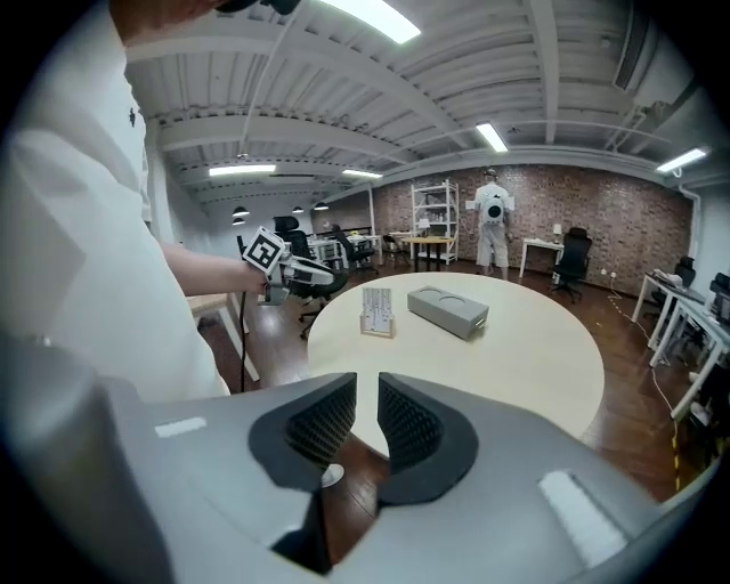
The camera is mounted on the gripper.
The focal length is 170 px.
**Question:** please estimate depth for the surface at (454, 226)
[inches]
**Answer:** It's roughly 151.4 inches from the lens.

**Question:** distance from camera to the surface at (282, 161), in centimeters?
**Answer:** I'd say 337.2 centimeters.

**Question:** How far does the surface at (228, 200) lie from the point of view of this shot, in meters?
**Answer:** Roughly 4.394 meters from the viewpoint.

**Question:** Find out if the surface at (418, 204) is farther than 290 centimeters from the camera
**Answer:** yes

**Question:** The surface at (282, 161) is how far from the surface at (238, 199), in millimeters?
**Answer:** Close to 2492 millimeters.

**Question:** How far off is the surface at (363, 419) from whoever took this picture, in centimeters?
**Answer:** About 27.2 centimeters from the camera.

